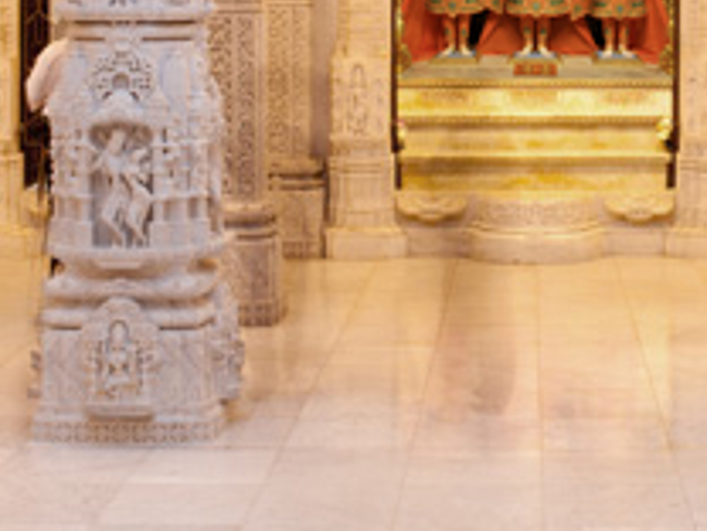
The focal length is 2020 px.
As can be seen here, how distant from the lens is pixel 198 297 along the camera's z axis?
8080mm

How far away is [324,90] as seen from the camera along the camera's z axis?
14.7 m

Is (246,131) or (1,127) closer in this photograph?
(246,131)

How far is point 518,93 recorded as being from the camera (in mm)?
15713

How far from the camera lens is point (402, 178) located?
49.2ft

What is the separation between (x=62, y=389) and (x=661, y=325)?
393 centimetres

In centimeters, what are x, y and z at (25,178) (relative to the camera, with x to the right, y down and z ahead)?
(-234, -62, 1470)

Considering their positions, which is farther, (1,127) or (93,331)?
(1,127)

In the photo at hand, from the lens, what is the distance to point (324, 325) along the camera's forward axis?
1092 centimetres

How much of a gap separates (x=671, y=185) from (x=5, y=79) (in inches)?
190

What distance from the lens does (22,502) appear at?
279 inches

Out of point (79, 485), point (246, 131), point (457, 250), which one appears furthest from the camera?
point (457, 250)

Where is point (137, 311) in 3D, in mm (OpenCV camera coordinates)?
(-834, 177, 7953)

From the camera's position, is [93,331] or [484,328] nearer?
[93,331]

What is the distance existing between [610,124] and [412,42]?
6.56 feet

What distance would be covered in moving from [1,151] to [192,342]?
6665 mm

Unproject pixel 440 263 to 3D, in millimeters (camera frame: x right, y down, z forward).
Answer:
(590, -11, 13704)

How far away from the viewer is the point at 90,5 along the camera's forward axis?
7.88 meters

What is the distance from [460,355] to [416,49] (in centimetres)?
693

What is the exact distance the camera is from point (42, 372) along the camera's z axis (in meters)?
8.16

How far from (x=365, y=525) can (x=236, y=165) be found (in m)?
4.33

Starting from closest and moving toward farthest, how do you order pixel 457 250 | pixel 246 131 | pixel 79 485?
pixel 79 485, pixel 246 131, pixel 457 250

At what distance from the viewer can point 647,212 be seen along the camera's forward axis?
1416cm
